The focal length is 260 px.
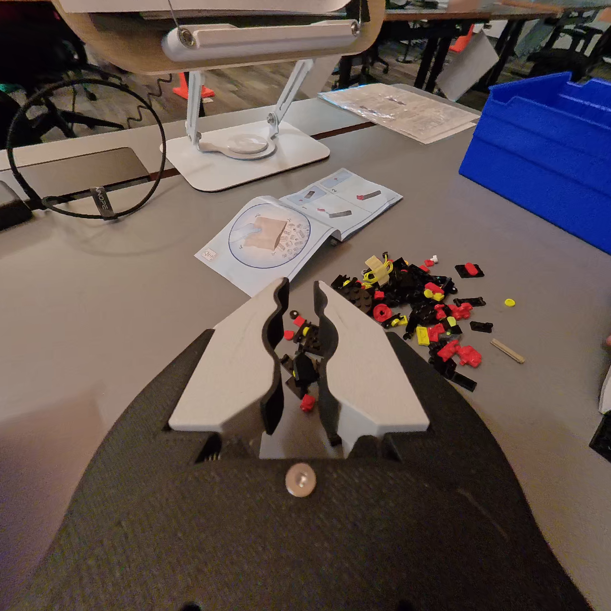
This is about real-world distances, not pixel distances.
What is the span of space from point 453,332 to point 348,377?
0.176 m

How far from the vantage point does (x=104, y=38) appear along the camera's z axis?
0.636 feet

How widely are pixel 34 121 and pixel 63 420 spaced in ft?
7.596

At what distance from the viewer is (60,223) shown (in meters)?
0.276

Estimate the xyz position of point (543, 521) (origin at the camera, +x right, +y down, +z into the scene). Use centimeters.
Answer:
(13.7, 12.5, 14.8)

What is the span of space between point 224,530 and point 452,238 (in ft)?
1.105

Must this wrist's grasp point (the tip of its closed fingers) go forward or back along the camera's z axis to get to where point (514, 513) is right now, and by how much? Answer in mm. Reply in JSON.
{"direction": "back", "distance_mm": 103}

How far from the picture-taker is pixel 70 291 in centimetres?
22.5

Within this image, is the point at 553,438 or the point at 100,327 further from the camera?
the point at 100,327

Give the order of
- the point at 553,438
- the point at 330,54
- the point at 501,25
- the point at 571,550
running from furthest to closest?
1. the point at 501,25
2. the point at 330,54
3. the point at 553,438
4. the point at 571,550

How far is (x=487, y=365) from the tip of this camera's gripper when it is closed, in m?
0.167

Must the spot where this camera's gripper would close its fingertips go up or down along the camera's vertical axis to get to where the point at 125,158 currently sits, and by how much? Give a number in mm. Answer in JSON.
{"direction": "up", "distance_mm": 194}

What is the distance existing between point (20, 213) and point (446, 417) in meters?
0.408

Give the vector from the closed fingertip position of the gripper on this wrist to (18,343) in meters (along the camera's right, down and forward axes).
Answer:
(-0.217, 0.043, 0.041)

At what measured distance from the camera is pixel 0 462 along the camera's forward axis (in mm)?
150

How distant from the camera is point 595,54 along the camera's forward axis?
6.859 ft

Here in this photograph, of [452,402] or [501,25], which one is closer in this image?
[452,402]

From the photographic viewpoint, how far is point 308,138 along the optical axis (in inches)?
16.99

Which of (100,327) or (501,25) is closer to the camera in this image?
(100,327)

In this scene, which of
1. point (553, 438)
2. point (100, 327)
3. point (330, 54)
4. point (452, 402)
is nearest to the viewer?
point (452, 402)

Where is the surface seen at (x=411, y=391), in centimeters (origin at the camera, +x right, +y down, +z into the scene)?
(3.0, 2.4, 7.2)

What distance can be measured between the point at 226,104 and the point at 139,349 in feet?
9.698

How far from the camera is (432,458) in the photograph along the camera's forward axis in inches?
2.27

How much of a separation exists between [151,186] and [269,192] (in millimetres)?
150

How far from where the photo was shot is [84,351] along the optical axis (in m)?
0.193

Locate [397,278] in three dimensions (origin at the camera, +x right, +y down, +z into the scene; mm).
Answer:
(80, -23, 223)

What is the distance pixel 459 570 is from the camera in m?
0.040
